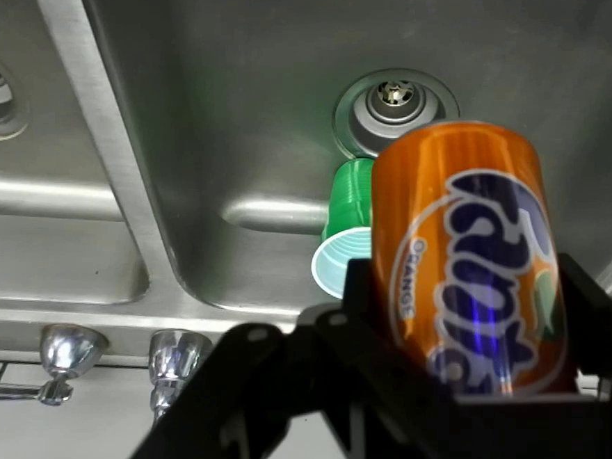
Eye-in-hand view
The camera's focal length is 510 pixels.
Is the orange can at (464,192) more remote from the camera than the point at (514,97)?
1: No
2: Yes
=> 1
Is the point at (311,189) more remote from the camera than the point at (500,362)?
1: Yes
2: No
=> 1
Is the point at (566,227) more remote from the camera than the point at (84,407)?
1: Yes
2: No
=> 2
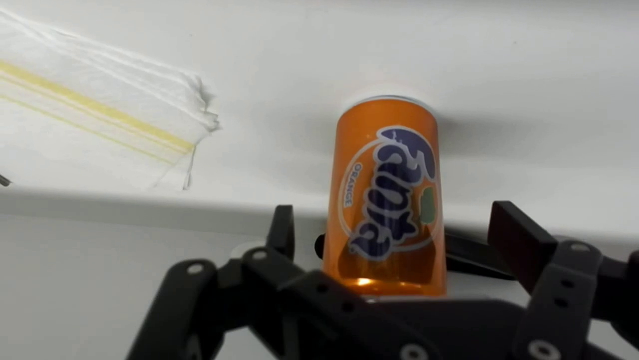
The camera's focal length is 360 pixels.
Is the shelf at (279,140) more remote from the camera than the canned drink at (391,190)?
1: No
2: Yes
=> 2
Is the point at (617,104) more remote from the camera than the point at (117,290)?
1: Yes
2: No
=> 2
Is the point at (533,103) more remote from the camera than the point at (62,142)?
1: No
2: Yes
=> 1
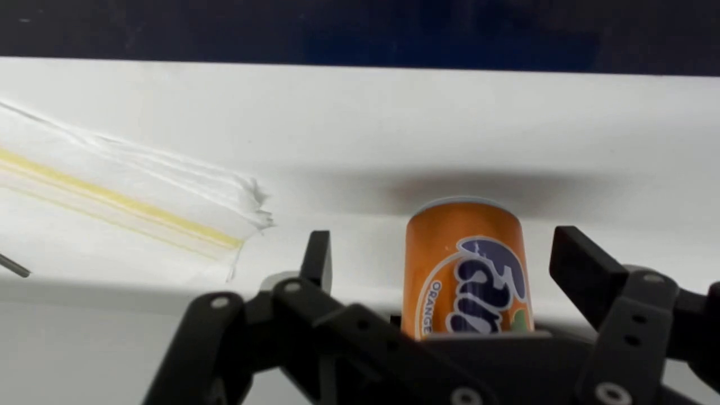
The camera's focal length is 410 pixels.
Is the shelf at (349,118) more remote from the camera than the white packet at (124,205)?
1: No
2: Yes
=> 1
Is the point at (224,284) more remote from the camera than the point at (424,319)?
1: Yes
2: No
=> 1
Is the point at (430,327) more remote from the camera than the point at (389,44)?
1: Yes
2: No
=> 1
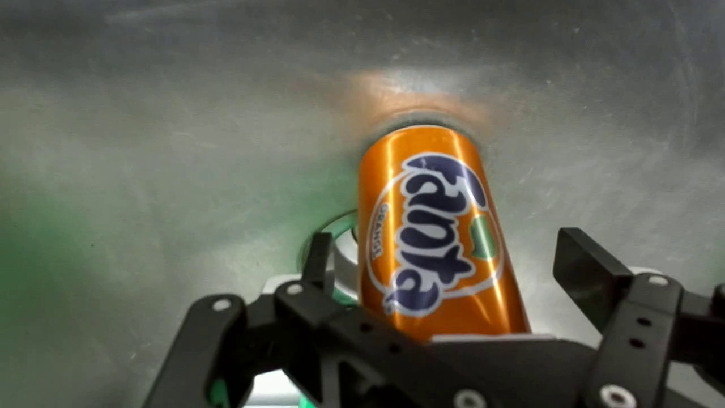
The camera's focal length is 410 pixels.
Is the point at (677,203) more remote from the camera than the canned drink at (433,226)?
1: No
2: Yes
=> 2
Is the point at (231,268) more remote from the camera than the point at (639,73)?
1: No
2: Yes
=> 2
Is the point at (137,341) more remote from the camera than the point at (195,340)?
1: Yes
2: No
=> 1
